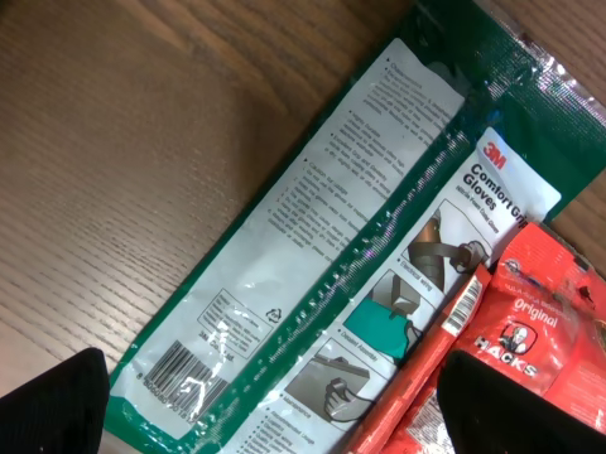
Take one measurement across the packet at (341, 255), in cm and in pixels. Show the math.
Real span ≈ 11.4 cm
Edges: (268, 184), (420, 332)
Span in pixels = √((420 − 268)² + (332 − 184)²) = 212 px
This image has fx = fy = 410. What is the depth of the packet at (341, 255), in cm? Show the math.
Distance from the camera = focal length × real span / span in pixels = 410 × 11.4 / 212 = 22.0 cm
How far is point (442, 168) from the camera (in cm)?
21.4
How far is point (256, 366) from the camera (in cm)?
21.6
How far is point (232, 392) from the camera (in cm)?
21.8
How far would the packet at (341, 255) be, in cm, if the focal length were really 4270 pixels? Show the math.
Distance from the camera = focal length × real span / span in pixels = 4270 × 11.4 / 212 = 229.6 cm
